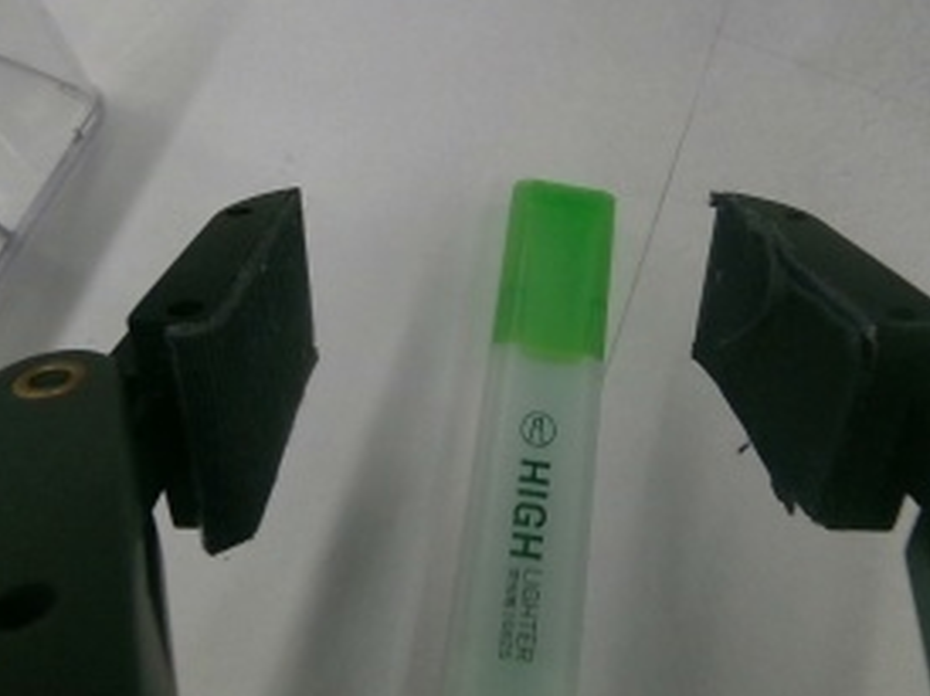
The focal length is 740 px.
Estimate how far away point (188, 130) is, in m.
0.177
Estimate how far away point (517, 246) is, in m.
0.156
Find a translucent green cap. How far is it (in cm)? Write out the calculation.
Location: (551, 320)
Opposite edges: (503, 264), (607, 277)
Span in the image = √((607 - 503)² + (277 - 264)²) = 105 px
Physical span ≈ 2.2 cm
Distance from the camera = focal length · physical span / span in the image = 740 · 2.2 / 105 = 15.5 cm
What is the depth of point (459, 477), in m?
0.154
